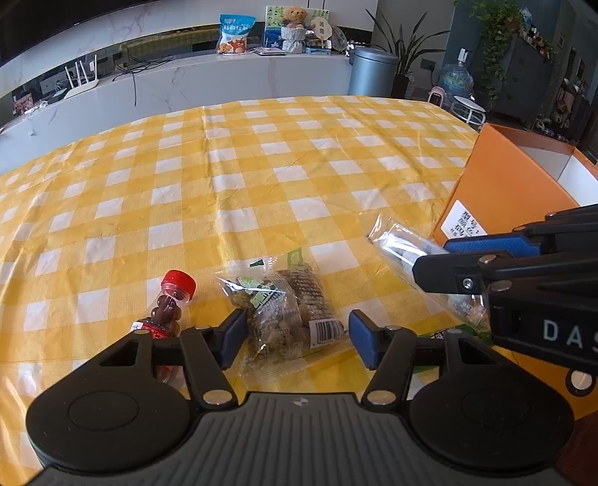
Q: Is there an orange box in view?
A: Yes.
Q: At which pixel can you see the yellow checked tablecloth, and how far away, in cm?
A: (261,168), 27.3 cm
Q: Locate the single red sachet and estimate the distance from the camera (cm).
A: Not in frame.
Q: What is the depth value of the small red-capped bottle? [cm]
A: 14.5
